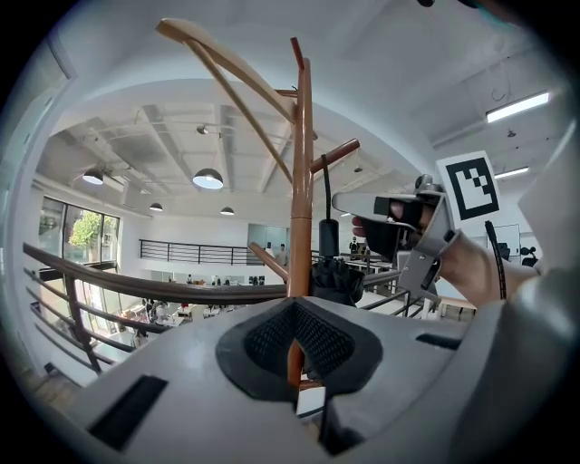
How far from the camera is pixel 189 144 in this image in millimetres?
2668

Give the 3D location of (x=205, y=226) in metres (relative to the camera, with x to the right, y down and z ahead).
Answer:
(-3.882, -0.211, 5.602)

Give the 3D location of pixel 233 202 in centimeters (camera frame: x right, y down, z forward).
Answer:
(-258.8, -126.7, 580.0)

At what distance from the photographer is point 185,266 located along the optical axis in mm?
5082

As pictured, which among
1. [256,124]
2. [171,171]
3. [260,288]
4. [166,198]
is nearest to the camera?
[256,124]

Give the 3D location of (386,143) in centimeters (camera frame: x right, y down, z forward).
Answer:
(91.9, -84.2, 103.0)

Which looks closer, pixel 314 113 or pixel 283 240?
pixel 314 113

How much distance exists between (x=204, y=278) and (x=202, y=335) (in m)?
6.817

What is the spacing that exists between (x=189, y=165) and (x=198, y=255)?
378.5cm

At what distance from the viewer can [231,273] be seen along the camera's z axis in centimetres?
574.3

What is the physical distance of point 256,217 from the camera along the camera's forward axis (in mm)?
6191

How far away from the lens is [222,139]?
262.1 cm

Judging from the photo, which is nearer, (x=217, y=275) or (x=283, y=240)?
(x=217, y=275)

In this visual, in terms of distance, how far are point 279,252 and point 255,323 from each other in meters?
6.836

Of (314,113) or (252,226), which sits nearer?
(314,113)

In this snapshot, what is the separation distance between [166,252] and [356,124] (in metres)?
7.499

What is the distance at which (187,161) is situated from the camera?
3.287m

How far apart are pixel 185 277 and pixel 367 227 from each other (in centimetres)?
713.7

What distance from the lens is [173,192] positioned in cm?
452.7

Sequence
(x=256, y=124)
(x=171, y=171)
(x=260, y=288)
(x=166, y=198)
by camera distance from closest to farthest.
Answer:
1. (x=256, y=124)
2. (x=260, y=288)
3. (x=171, y=171)
4. (x=166, y=198)

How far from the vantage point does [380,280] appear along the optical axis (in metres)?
0.891

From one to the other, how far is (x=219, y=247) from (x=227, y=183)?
9.451 feet

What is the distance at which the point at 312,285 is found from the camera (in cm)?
19.6
